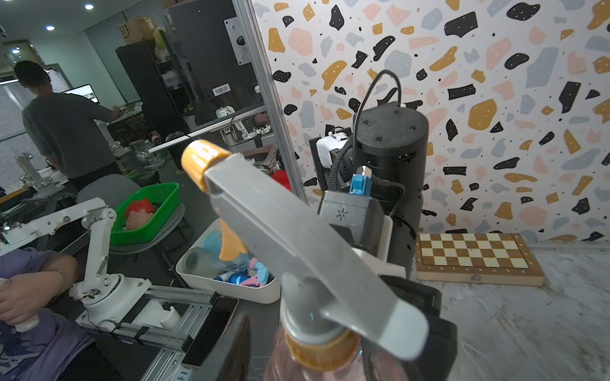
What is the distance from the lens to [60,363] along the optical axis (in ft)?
2.290

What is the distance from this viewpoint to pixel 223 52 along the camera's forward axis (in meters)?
0.708

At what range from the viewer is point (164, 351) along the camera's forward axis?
2.068ft

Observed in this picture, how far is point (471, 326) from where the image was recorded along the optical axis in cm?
50.1

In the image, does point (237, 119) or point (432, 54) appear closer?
point (432, 54)

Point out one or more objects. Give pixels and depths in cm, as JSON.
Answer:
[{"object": "collar", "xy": [321, 349], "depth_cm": 8.4}, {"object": "barcode sticker", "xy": [221, 90], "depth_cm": 74.5}]

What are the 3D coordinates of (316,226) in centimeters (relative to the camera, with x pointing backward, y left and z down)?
(-7.1, -0.3, 0.9)

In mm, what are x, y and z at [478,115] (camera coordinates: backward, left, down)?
(-557, -393, -159)

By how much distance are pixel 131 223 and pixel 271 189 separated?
1301 millimetres

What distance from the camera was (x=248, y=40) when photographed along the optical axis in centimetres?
57.3

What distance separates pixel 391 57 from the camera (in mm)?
547

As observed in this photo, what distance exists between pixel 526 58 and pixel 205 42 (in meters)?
0.756

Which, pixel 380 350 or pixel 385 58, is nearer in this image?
pixel 380 350

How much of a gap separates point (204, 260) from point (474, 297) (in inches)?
28.53

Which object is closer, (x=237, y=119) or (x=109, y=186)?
(x=237, y=119)

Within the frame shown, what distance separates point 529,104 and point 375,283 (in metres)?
0.670

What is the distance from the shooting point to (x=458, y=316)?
1.707 feet

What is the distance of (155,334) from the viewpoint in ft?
2.157
